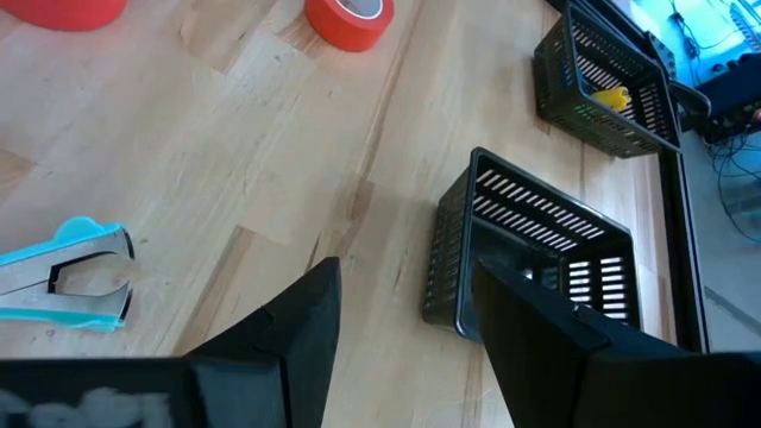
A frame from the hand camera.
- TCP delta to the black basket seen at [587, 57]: right: 21.3 centimetres; up: 6.6 centimetres; forward: 34.8 centimetres
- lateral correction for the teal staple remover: left: 12.7 centimetres
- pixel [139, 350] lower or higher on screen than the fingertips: lower
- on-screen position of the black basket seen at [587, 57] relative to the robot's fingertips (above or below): above
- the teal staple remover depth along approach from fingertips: 4.3 centimetres
